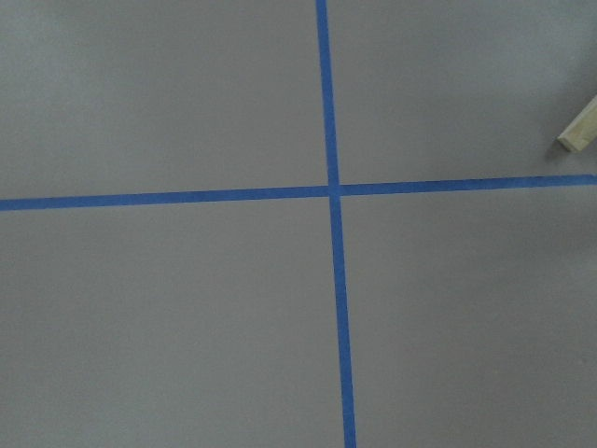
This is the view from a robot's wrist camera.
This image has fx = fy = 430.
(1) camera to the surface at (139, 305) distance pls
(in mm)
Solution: It's roughly 380 mm from the lens.
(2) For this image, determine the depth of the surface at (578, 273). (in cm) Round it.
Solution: I'd estimate 38 cm.
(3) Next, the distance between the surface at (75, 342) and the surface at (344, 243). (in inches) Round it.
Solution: That's roughly 10 in.
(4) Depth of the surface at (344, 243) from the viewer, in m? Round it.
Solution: It's roughly 0.39 m from the lens.
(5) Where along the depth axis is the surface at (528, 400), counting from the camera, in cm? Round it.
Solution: The depth is 38 cm.
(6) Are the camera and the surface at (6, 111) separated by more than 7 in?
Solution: yes
